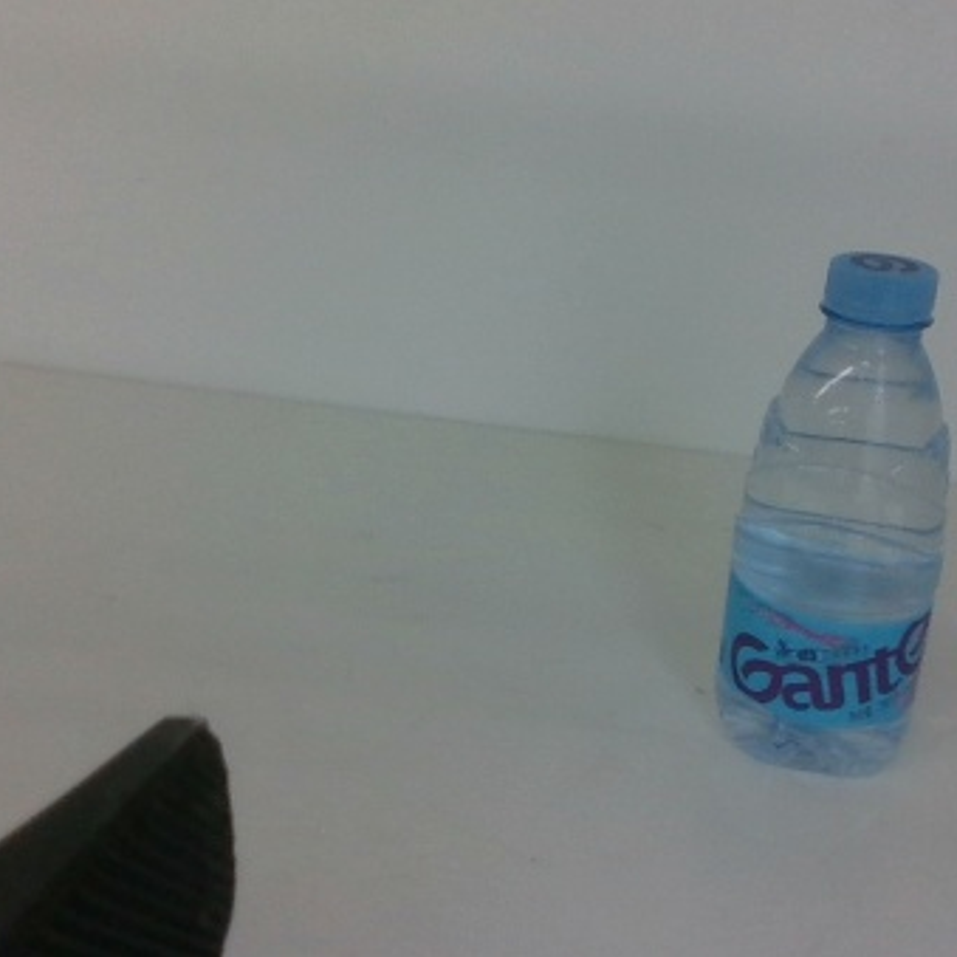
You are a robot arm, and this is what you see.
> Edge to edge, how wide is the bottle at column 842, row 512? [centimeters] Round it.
about 6 cm
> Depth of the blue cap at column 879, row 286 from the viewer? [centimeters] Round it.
about 35 cm
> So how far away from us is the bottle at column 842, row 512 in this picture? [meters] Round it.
about 0.38 m
